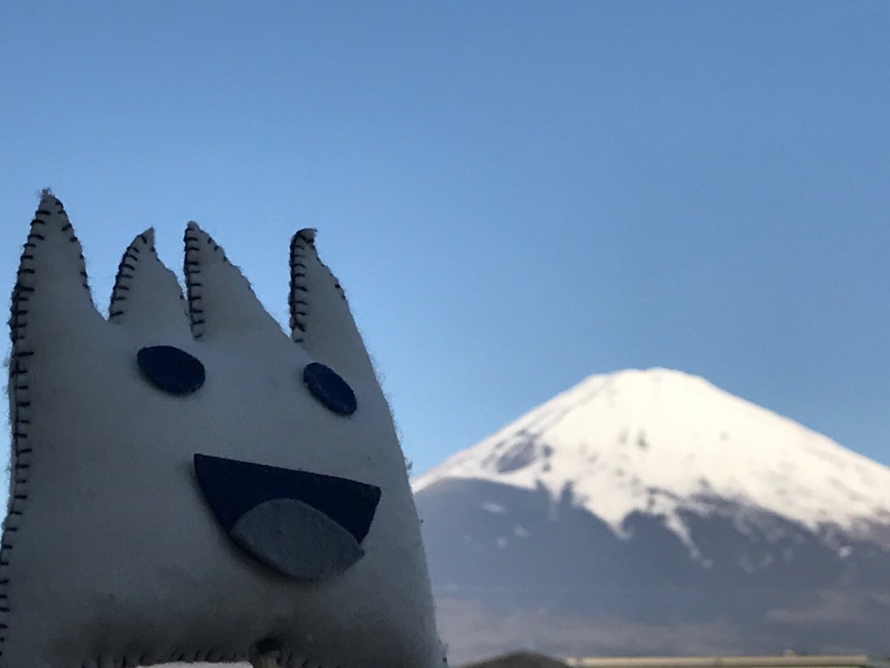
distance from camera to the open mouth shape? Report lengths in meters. 0.241 metres
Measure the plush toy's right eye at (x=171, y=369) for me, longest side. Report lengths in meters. 0.013 metres
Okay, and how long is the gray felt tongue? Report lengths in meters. 0.022 metres
